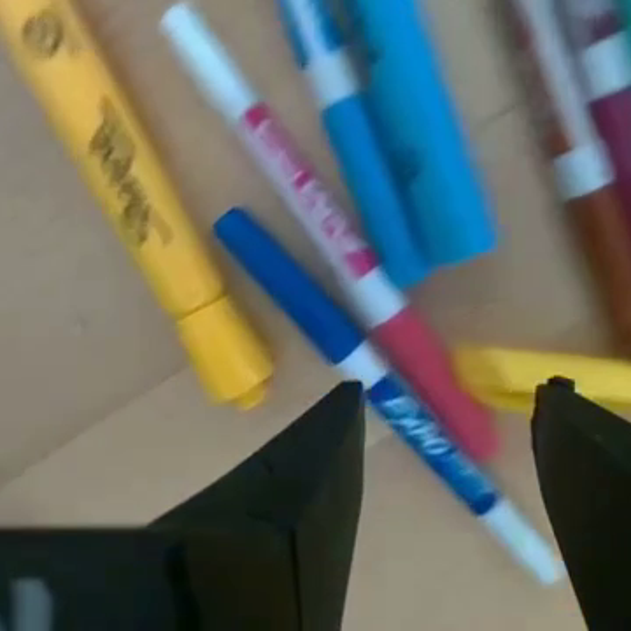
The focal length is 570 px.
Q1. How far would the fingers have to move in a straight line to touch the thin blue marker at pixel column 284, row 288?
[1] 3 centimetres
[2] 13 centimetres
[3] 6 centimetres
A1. [3] 6 centimetres

